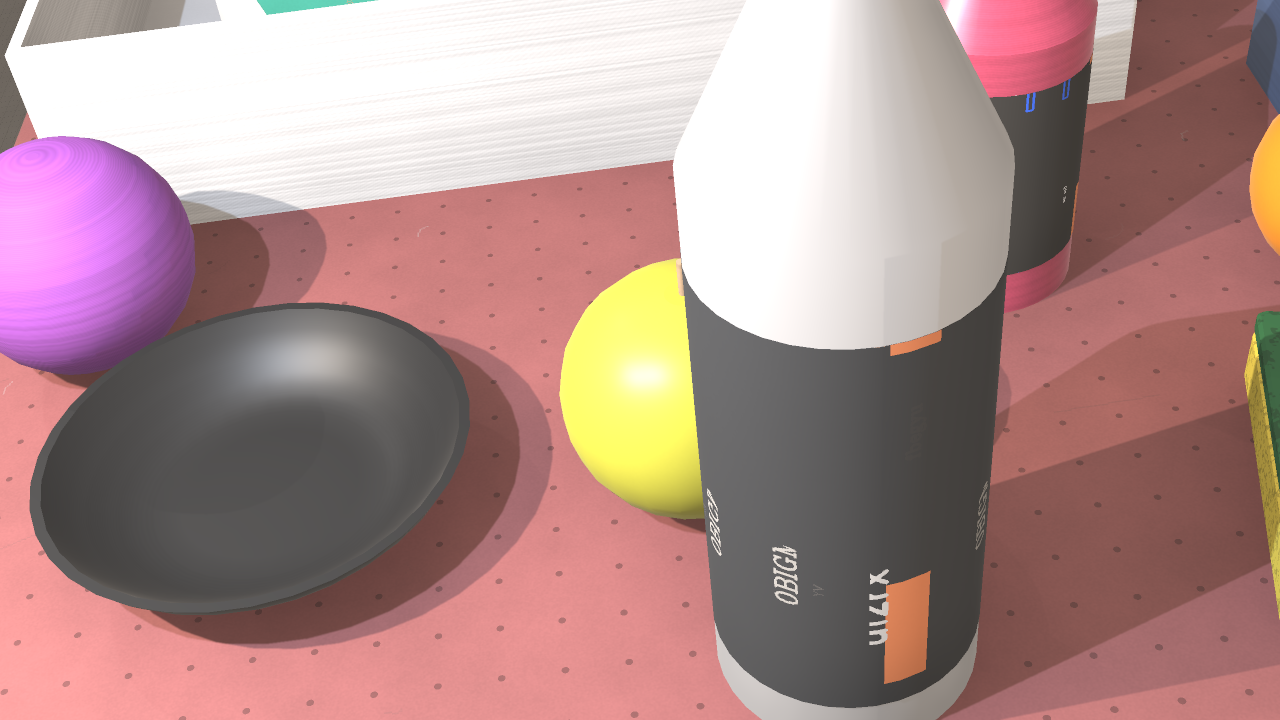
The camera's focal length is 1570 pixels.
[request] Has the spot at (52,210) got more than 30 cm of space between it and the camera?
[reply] Yes
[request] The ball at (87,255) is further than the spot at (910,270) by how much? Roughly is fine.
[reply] 18 cm
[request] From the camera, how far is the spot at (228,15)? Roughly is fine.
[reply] 62 cm
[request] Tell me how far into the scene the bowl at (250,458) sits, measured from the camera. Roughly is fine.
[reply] 46 cm
